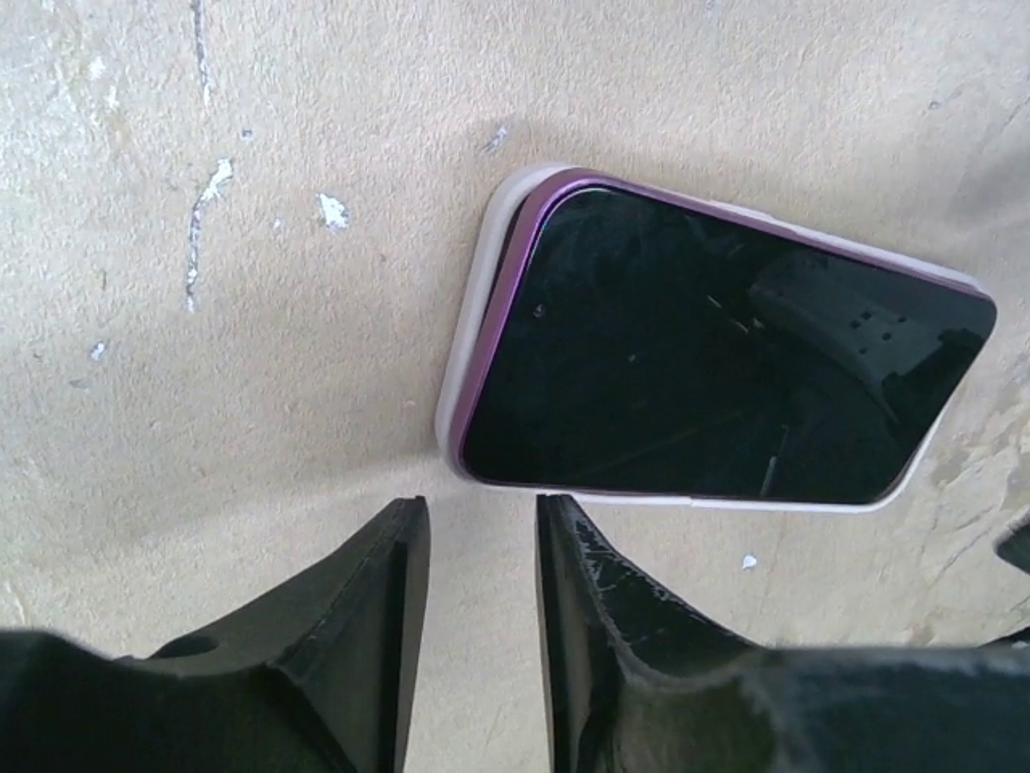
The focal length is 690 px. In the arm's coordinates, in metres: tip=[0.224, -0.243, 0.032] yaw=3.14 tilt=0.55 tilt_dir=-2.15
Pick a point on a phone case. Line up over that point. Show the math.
Phone case: at (541, 184)
Spot straight below the gripper: (473, 489)
Gap right in the picture ≈ 0.015 m
Gap up in the picture ≈ 0.066 m
Picture right, in the arm's axes = (cos(yaw), sin(yaw)) = (cos(3.14), sin(3.14)) = (-1.000, 0.002)
Picture up, in the arm's axes = (-sin(yaw), cos(yaw)) = (-0.002, -1.000)
Move = gap right × picture right + gap up × picture up = 0.015 × (-1.000, 0.002) + 0.066 × (-0.002, -1.000) = (-0.015, -0.066) m
New position = tip + move = (0.224, -0.243) + (-0.015, -0.066) = (0.209, -0.309) m
Length of the move = √((-0.015)² + (-0.066)²) = 0.068 m
Lined up to begin with (within 0.02 m)? 0.068 ≥ 0.02, so no
